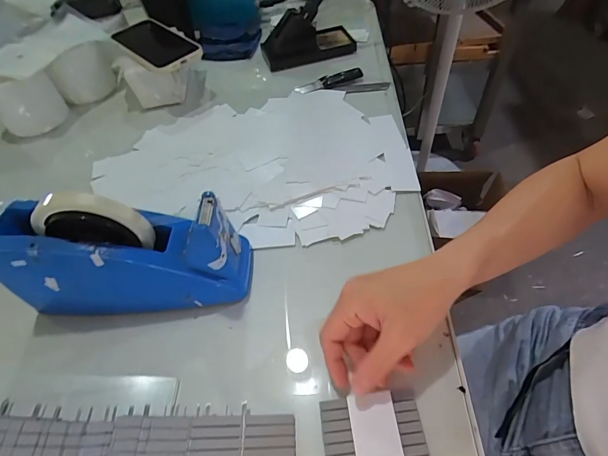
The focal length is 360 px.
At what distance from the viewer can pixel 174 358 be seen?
330 mm

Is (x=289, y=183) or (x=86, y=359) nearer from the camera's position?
(x=86, y=359)

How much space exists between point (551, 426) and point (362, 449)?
0.669 ft

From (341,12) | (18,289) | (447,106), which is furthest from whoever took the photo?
(447,106)

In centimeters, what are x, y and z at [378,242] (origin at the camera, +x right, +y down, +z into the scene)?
(8.3, 1.6, 40.2)

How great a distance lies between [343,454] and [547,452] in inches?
8.10

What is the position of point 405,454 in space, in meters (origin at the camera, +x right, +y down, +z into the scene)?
(0.077, 0.170, 0.272)

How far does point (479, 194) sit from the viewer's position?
120.4 cm

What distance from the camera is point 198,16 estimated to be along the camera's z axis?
2.229 feet

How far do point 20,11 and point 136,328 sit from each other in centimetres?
85.1

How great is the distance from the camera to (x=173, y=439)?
280 mm

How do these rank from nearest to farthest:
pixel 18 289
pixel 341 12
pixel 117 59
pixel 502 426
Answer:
1. pixel 18 289
2. pixel 502 426
3. pixel 117 59
4. pixel 341 12

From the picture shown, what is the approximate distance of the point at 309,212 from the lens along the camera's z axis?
1.405 ft

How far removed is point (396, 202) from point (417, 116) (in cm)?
115.6

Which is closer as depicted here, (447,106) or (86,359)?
(86,359)

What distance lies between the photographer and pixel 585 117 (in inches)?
68.28

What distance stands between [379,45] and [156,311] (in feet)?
1.934

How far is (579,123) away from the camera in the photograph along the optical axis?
180.1 cm

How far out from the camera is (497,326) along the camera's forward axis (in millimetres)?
473

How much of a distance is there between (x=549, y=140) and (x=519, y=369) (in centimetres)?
176.5

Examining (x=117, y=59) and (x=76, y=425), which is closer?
(x=76, y=425)

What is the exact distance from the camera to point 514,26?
1279 mm

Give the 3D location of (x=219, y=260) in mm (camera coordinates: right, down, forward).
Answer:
(-75, 29, 330)
